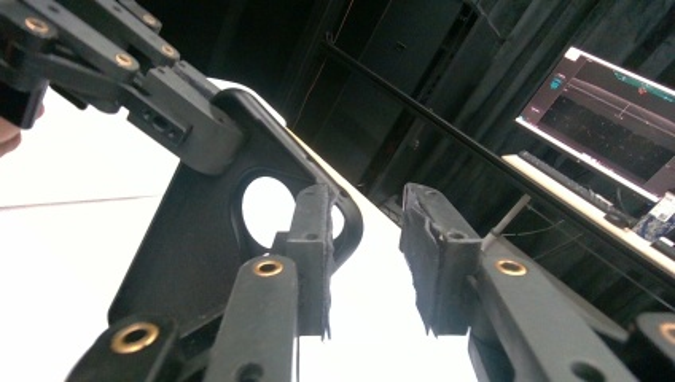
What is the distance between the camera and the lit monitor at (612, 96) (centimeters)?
132 centimeters

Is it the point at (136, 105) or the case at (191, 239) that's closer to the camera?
The point at (136, 105)

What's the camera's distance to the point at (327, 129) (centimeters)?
169 centimeters

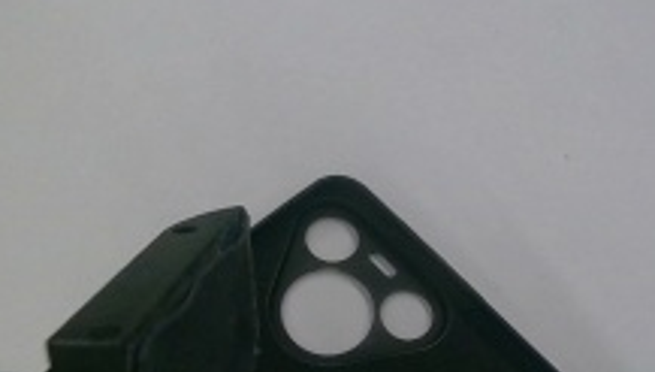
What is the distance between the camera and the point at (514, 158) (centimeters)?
25 centimeters

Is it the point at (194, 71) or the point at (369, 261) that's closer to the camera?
The point at (369, 261)

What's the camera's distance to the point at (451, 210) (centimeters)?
23 centimeters

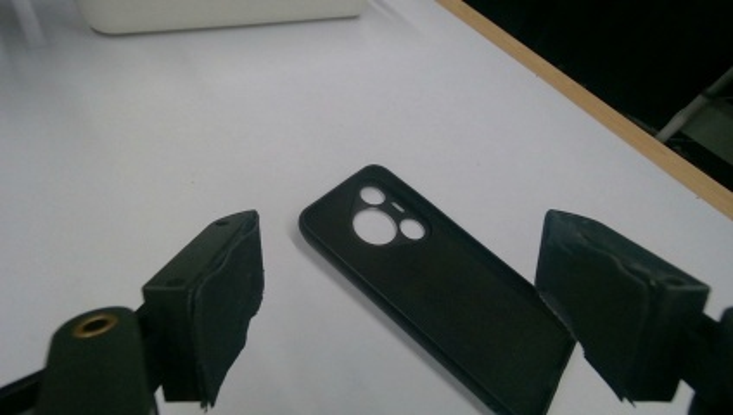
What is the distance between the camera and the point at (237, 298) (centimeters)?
8 centimeters

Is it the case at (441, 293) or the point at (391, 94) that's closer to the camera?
The case at (441, 293)

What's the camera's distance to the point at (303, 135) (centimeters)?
28 centimeters

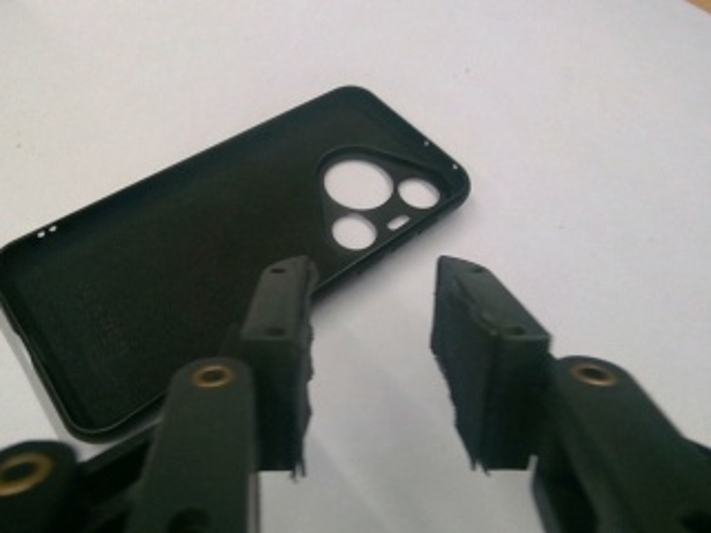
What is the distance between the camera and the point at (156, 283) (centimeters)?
16 centimeters

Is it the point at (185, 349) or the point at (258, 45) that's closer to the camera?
The point at (185, 349)

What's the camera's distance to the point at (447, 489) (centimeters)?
15 centimeters

